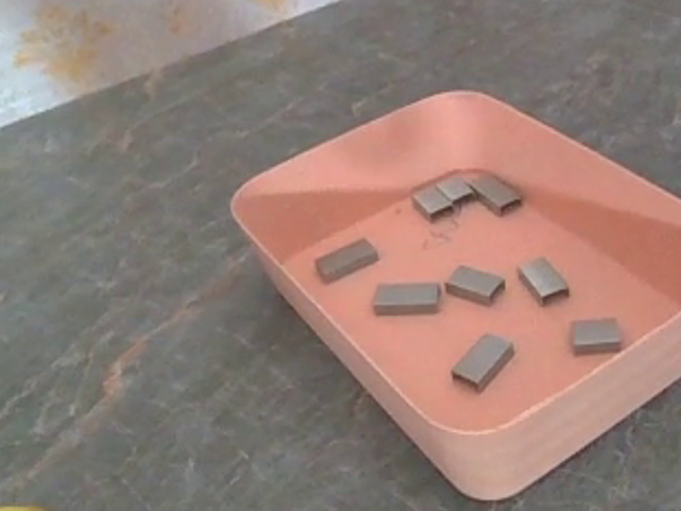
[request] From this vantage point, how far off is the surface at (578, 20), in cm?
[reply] 54 centimetres
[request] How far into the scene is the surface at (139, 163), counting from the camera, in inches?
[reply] 20 inches
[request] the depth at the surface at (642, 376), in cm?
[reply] 28 centimetres
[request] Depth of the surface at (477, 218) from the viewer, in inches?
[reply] 15 inches
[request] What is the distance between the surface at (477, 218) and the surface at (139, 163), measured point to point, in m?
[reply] 0.21 metres
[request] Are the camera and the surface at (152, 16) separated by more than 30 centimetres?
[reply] yes
